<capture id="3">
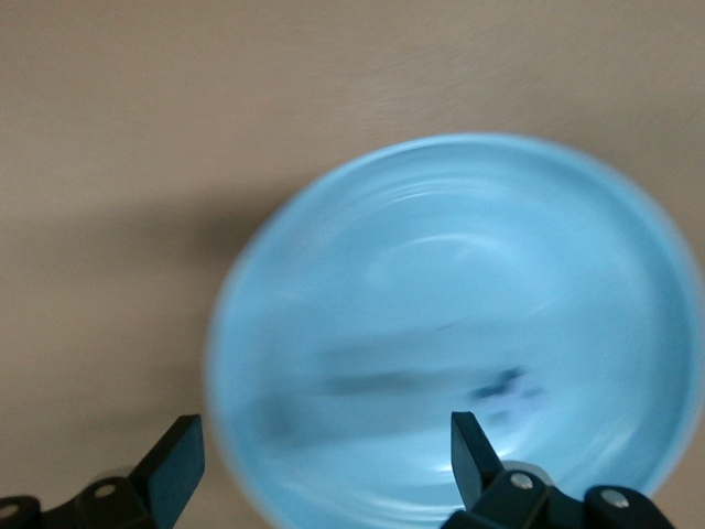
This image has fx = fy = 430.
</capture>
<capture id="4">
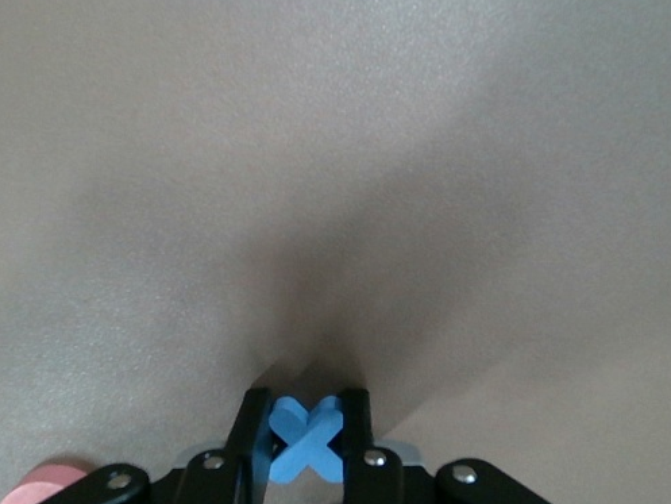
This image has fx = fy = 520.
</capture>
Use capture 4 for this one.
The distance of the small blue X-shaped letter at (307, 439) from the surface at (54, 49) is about 12.8 cm.
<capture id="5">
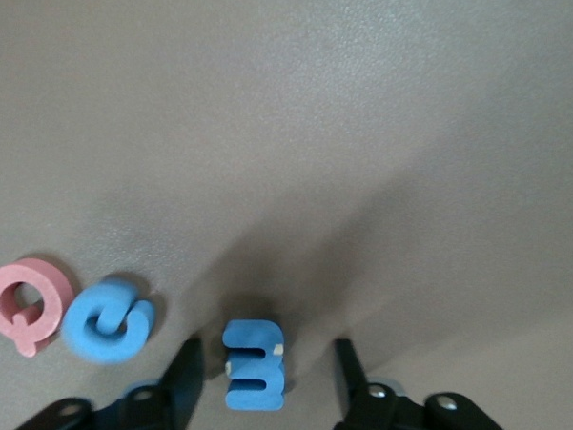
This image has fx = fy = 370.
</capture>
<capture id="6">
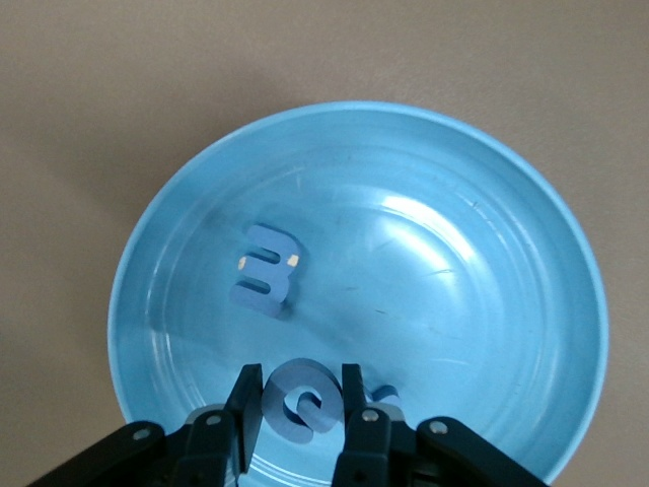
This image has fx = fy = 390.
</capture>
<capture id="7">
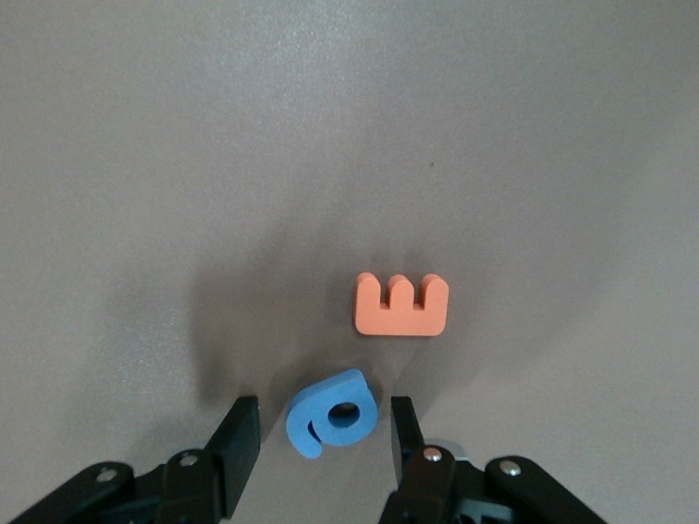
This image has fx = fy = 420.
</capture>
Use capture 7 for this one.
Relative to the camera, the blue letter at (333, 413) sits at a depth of 15.8 cm.
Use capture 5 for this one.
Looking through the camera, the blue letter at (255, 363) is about 14.7 cm away.
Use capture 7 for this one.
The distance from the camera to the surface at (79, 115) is 13.1 cm.
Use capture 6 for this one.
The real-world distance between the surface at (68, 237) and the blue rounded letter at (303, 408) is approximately 12.9 cm.
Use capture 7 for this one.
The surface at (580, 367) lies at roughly 16.5 cm from the camera.
